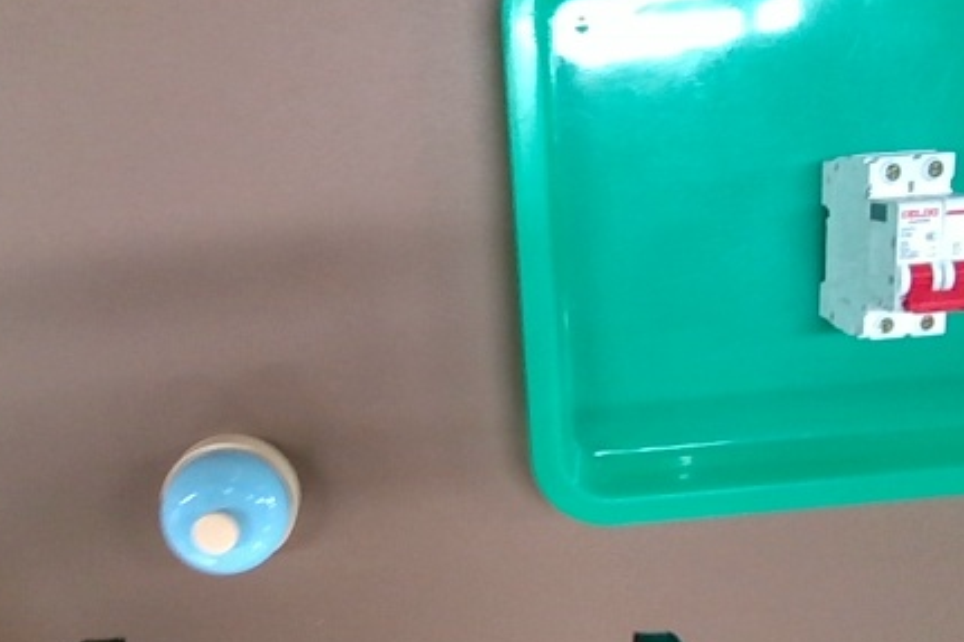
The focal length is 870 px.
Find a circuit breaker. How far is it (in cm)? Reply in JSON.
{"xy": [906, 242], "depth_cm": 33.5}
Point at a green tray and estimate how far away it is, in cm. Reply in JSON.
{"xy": [703, 52], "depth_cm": 38.2}
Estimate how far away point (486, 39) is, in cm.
37.9
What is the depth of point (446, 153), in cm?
38.9
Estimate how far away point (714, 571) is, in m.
0.440
